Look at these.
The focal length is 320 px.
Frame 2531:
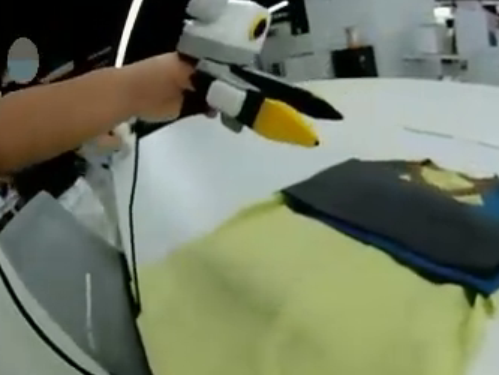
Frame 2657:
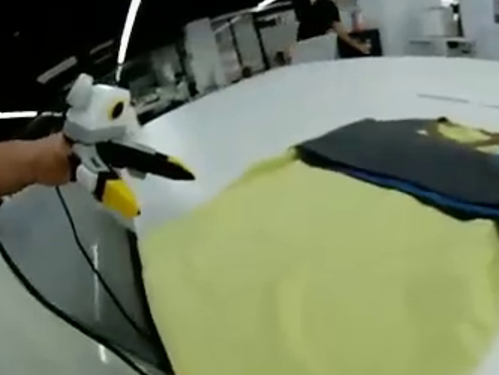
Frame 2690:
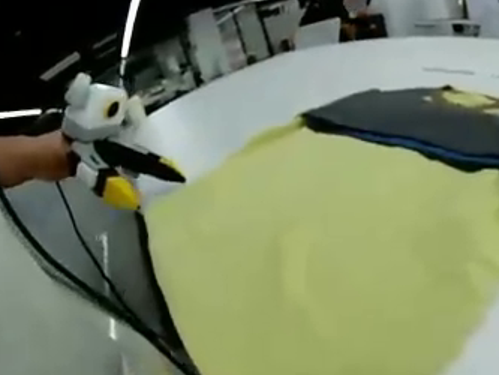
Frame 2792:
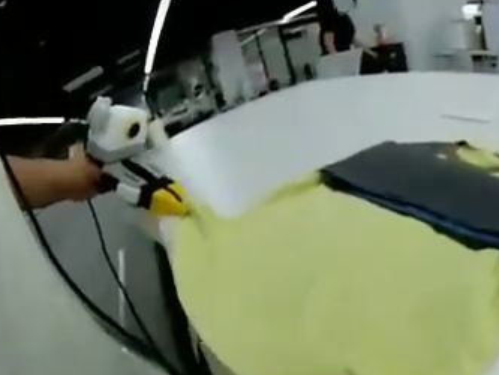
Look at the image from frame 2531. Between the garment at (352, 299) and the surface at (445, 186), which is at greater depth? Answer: the surface at (445, 186)
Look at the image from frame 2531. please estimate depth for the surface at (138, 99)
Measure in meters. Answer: 0.287 meters
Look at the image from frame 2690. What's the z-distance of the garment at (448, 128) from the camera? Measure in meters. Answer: 0.265 meters
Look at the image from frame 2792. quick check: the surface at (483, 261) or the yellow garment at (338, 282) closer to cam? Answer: the surface at (483, 261)
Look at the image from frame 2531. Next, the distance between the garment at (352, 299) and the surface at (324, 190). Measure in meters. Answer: 0.196 meters
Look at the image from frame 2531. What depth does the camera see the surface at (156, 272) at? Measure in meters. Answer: 0.396 meters
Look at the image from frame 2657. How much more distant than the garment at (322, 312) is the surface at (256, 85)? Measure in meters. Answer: 1.217 meters
